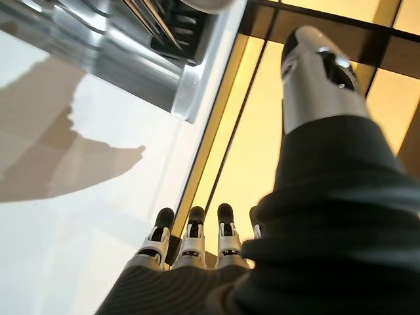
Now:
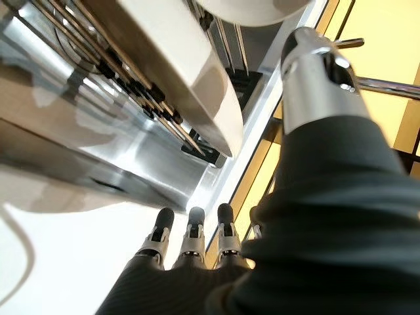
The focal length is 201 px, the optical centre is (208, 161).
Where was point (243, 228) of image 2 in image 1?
[230, 130]
